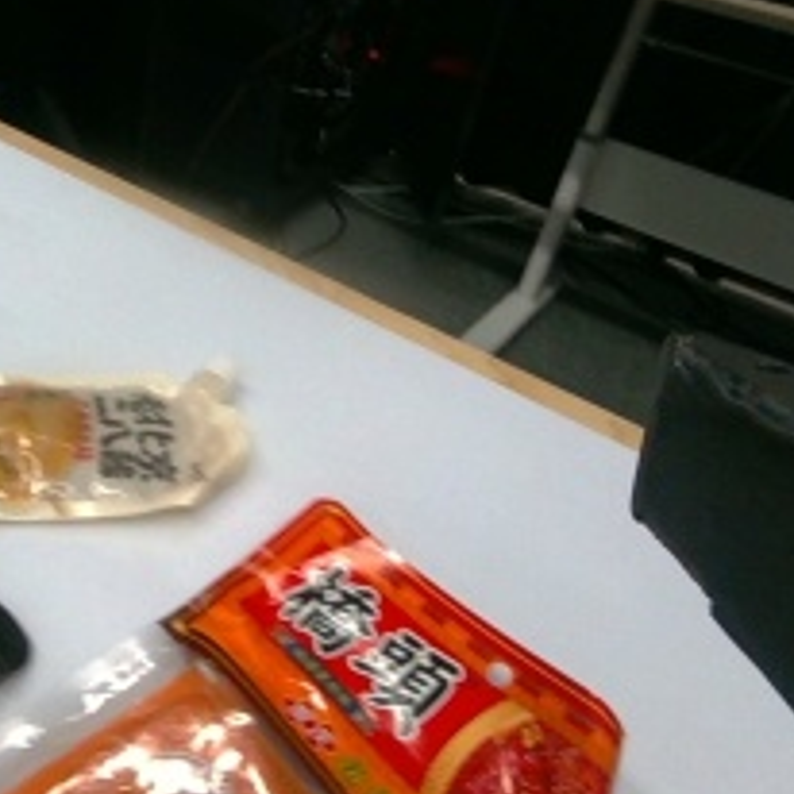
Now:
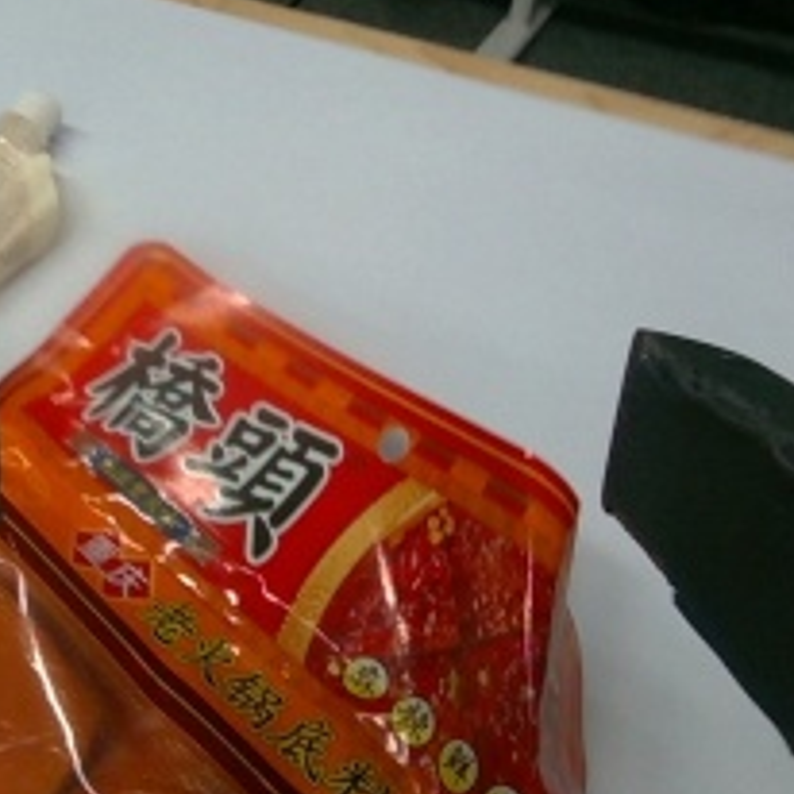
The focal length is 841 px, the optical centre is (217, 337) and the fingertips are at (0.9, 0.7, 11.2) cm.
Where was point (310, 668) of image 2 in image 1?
out of view
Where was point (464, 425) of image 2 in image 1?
[549, 669]
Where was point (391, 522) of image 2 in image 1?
[496, 727]
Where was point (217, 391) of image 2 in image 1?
[374, 615]
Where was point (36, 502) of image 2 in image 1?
[257, 672]
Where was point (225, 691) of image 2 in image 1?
out of view
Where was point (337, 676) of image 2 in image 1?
out of view
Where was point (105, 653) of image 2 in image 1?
[311, 782]
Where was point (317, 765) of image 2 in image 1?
out of view
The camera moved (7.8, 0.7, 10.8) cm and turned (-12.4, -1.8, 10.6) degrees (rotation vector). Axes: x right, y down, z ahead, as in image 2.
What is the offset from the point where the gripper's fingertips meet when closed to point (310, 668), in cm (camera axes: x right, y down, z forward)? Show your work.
Match in image 1: out of view, so can't triangulate
Estimated depth ≈ 16.1 cm
Right of the camera = (x − centre x) × depth ÷ focal length = (310 − 217) × 16.1 ÷ 841 = 1.8 cm
Down from the camera = (y − centre y) × depth ÷ focal length = (668 − 337) × 16.1 ÷ 841 = 6.3 cm
From the fingertips = (right, down, depth) − fingertips = (1.8, 6.3, 16.1) − (0.9, 0.7, 11.2) = (0.9, 5.6, 4.9) cm
Between the fingers? no
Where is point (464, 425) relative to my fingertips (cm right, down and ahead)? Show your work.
Match in image 1: (549, 669)
Lens distortion: small
Corrected for the turn = (549, 669) rotated by (12.4, 1.8, -10.6) degrees = (599, 411)
Shift in x = 599 − 464 = 135 px
Pixels from centre = 599 − 217 = 382 px
Depth = (focal length × move right − pixels from centre × move ahead) ÷ shift = (841 × 7.8 − 382 × 10.8) ÷ 135 = (6559.8 − 4125.6) ÷ 135 = 2434.2 ÷ 135 = 18.0 cm
Right of the camera = (x − centre x) × depth ÷ focal length = (464 − 217) × 18.0 ÷ 841 = 5.3 cm
Down from the camera = (y − centre y) × depth ÷ focal length = (425 − 337) × 18.0 ÷ 841 = 1.9 cm
From the fingertips = (right, down, depth) − fingertips = (5.3, 1.9, 18.0) − (0.9, 0.7, 11.2) = (4.4, 1.2, 6.8) cm
Between the fingers? no
